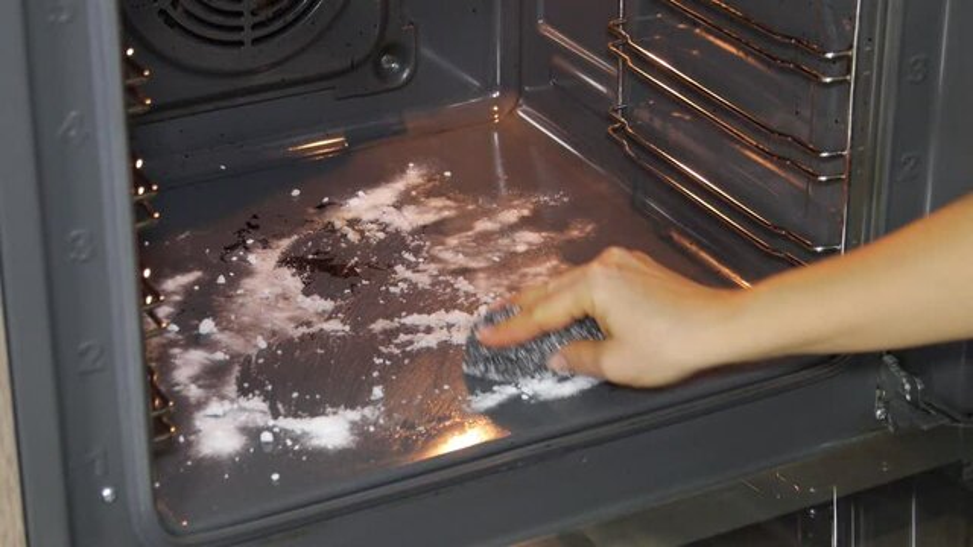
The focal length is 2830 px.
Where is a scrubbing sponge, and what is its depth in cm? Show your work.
Location: (523, 351)
Edge pixels: (462, 363), (601, 331)
Size in pixels = √((601 − 462)² + (363 − 331)²) = 143 px
Physical size ≈ 9.0 cm
Depth = focal length × physical size ÷ size in pixels = 2830 × 9.0 ÷ 143 = 178.1 cm
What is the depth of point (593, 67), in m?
2.076
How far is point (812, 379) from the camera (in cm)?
181.0
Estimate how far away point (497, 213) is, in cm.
202.1
